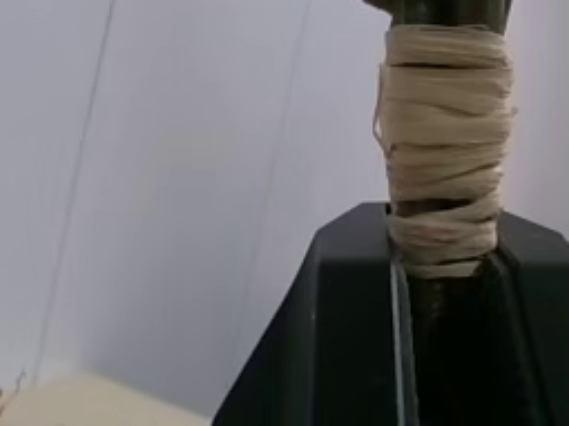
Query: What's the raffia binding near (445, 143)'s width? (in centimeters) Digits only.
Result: 1.1
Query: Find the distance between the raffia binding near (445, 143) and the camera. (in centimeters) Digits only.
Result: 7.8
